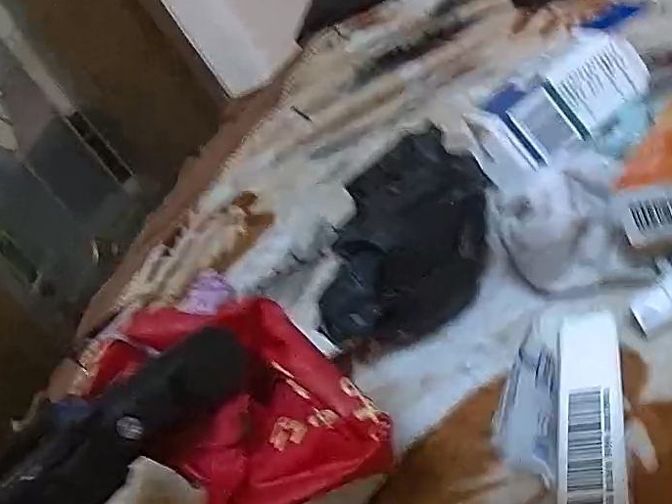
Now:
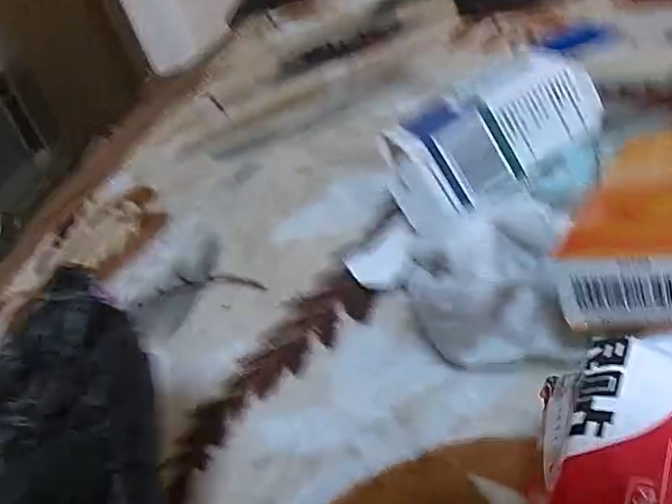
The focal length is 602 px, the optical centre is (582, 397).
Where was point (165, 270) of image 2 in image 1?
[279, 256]
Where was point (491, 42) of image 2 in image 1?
[548, 28]
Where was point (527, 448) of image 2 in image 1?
hidden
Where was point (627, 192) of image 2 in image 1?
[669, 133]
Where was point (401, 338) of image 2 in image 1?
[499, 276]
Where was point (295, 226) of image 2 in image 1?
hidden
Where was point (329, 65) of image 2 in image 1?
[403, 66]
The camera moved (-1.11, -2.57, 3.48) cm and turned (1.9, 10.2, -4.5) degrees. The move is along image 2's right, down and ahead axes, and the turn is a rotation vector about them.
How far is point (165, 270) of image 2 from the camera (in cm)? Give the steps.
In image 1: (279, 256)
Lens distortion: too large to triangulate
Estimated depth ≈ 26.5 cm
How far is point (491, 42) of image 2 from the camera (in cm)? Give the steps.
In image 1: (548, 28)
Lens distortion: too large to triangulate
Estimated depth ≈ 39.3 cm
